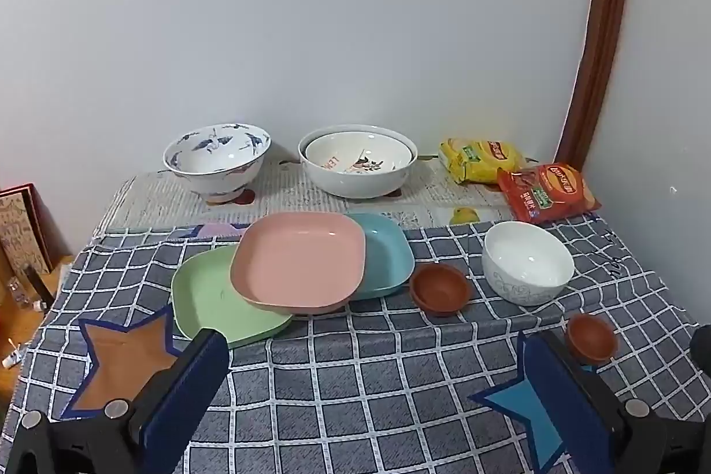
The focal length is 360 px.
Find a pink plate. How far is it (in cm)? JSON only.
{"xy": [301, 263], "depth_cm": 39.8}
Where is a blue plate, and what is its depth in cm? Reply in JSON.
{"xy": [388, 263], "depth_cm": 45.4}
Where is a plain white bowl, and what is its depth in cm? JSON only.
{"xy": [529, 266], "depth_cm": 44.8}
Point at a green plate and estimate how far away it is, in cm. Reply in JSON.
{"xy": [204, 300], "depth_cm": 38.0}
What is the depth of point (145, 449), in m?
0.051
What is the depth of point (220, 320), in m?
0.360
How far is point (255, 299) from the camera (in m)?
0.350
